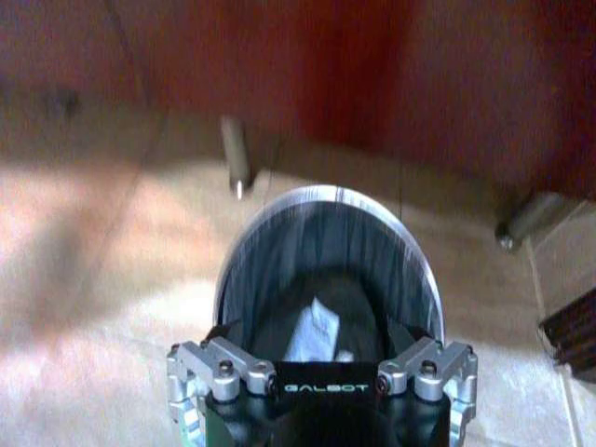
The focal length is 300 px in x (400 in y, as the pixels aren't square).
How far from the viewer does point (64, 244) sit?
636 mm

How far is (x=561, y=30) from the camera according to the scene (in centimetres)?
33.8

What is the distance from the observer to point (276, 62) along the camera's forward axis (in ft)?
1.411

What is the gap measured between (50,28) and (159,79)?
0.547 ft

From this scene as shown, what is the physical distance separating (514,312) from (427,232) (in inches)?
7.91

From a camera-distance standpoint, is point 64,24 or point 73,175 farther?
point 73,175

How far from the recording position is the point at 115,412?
51.3cm

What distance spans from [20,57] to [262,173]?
45.2 centimetres

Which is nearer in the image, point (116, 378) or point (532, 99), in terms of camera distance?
point (532, 99)

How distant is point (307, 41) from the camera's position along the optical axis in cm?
40.1

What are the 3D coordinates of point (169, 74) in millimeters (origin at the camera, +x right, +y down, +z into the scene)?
(-209, -186, 477)

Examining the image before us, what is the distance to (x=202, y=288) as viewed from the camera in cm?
60.7

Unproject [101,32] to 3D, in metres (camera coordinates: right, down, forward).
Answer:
(-0.299, -0.224, 0.451)

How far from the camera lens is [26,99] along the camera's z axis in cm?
79.4

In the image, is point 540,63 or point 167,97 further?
point 167,97

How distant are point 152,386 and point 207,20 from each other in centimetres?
45.6

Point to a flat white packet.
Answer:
(315, 331)

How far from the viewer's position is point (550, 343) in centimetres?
56.4
